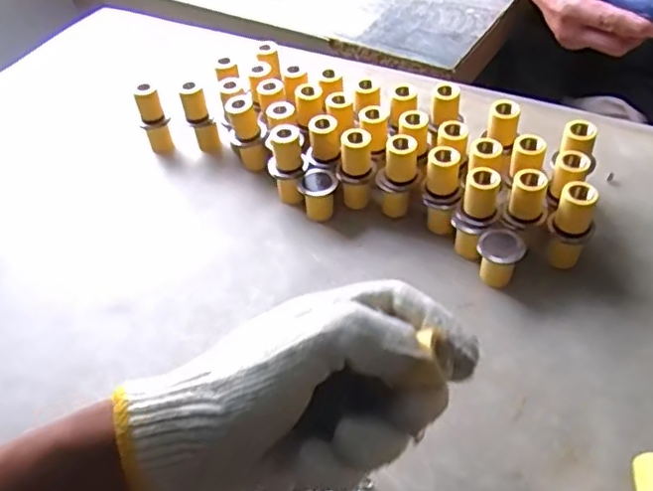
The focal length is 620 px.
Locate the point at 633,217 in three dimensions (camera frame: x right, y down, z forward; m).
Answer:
(0.228, -0.021, 0.460)

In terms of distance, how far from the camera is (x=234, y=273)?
460 mm

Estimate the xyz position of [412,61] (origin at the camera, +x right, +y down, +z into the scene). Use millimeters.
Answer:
(91, -196, 661)

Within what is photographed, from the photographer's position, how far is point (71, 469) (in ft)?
0.857

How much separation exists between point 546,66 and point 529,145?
119.3cm

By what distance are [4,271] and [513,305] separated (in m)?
0.376

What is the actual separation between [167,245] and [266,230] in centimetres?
7.8

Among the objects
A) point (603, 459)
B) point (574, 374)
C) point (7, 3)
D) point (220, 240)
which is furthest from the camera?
point (7, 3)

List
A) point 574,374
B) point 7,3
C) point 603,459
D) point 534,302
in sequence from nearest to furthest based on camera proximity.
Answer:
1. point 603,459
2. point 574,374
3. point 534,302
4. point 7,3

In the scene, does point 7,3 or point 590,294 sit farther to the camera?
point 7,3

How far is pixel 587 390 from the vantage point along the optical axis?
0.374 m

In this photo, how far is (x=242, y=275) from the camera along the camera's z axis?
0.457m

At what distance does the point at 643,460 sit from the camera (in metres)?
0.328

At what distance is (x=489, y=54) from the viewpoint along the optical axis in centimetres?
72.7

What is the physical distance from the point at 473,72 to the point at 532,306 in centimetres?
36.6

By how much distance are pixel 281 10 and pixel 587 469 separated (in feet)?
2.058

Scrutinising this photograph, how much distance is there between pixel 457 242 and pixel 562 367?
0.116 metres

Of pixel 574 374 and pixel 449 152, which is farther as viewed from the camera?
pixel 449 152

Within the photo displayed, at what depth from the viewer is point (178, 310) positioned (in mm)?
442

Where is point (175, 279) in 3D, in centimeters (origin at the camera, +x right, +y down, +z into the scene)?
(-11.2, 2.5, 45.9)

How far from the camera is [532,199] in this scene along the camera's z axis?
416mm

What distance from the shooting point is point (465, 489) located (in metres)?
0.339

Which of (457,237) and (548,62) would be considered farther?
(548,62)
